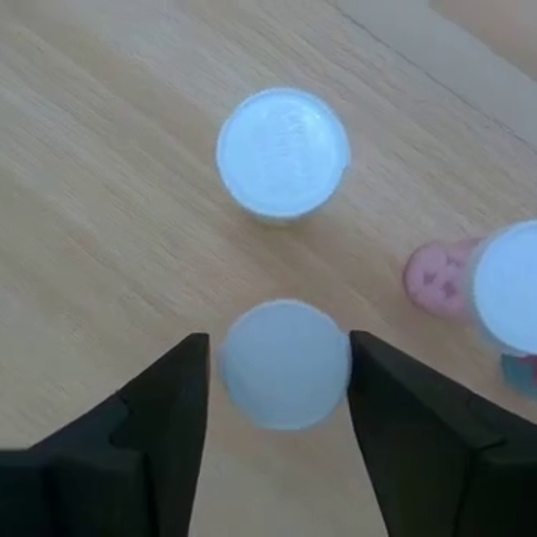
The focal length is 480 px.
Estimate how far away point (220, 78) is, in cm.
16.2
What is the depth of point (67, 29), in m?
0.168
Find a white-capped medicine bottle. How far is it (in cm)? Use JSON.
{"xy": [284, 363], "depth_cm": 9.5}
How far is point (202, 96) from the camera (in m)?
0.163
